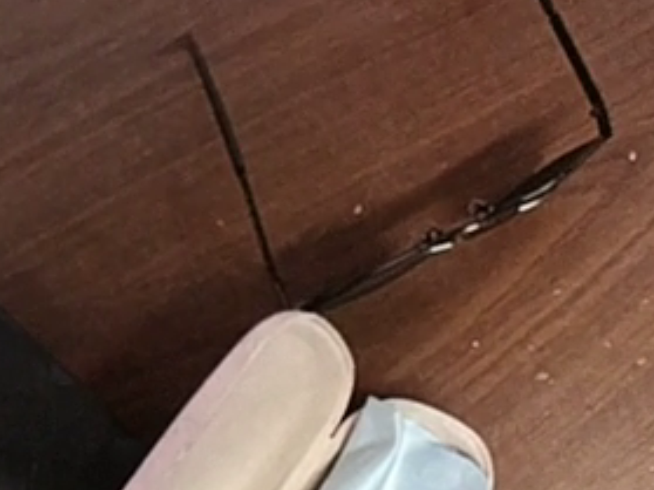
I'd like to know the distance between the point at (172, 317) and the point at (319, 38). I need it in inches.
It's about 5.6 inches.
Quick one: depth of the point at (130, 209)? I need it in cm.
Somewhere near 31.0 centimetres.
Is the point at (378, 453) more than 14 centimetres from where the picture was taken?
yes
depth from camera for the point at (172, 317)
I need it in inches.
11.7 inches or so.
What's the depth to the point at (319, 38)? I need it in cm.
Maybe 34.5 centimetres.
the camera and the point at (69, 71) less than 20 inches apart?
yes
